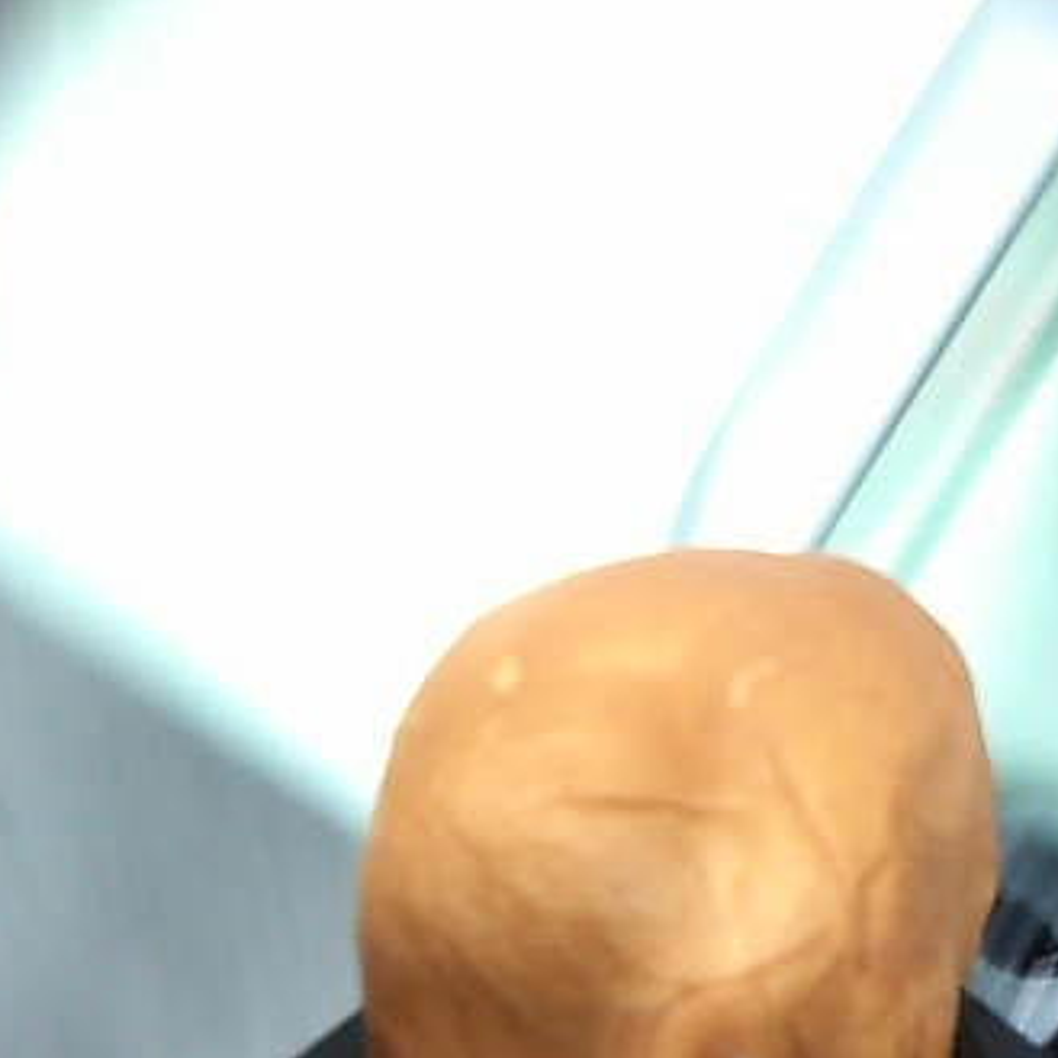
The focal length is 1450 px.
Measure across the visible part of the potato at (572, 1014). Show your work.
Real span ~ 4.2 cm
Endpoints: (364, 1014), (956, 1014)
Span in the image = 956 - 364 = 592 px
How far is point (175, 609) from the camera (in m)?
0.254
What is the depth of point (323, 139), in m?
0.255
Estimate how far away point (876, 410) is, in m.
0.216
